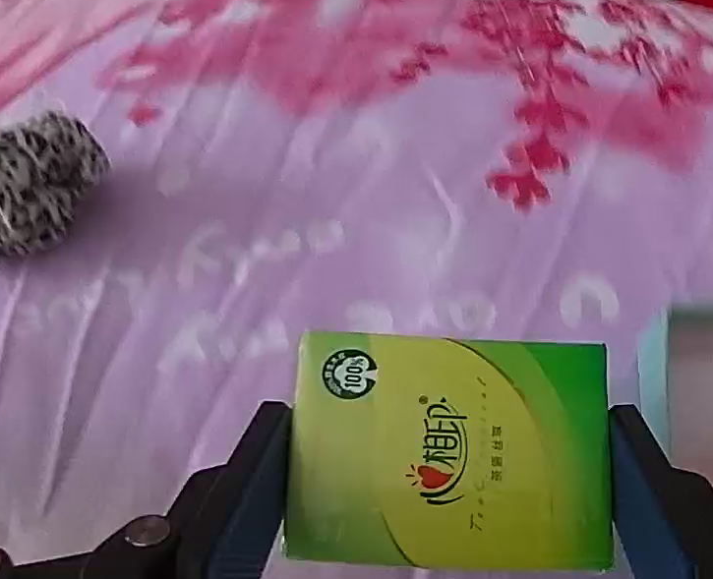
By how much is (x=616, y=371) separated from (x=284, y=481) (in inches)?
4.53

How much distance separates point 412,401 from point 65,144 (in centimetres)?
15.9

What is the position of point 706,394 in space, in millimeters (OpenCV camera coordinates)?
(107, 35, 164)

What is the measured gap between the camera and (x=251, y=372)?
18.8 cm

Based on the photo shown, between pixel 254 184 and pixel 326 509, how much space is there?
0.149m

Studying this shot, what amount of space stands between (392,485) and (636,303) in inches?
4.80

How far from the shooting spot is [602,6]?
0.905ft

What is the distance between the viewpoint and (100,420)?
18.2 centimetres

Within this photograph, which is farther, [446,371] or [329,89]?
[329,89]

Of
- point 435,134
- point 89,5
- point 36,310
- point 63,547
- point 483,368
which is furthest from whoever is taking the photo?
point 89,5

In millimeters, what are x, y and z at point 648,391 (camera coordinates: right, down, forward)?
(83, 31, 157)

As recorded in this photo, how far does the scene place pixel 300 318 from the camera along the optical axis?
19.6 centimetres

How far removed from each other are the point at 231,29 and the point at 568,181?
0.604 ft

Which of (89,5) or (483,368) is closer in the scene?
(483,368)

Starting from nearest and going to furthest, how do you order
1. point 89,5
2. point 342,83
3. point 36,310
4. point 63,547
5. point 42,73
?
point 63,547 < point 36,310 < point 342,83 < point 42,73 < point 89,5

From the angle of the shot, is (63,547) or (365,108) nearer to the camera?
(63,547)

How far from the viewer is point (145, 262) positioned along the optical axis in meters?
0.213

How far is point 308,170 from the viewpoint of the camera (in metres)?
0.230

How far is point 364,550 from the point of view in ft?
0.341

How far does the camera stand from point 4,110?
0.272 m

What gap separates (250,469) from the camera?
0.325 feet

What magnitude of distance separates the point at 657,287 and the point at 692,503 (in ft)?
0.418

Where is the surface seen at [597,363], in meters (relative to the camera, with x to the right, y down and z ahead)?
(0.048, 0.015, 0.114)
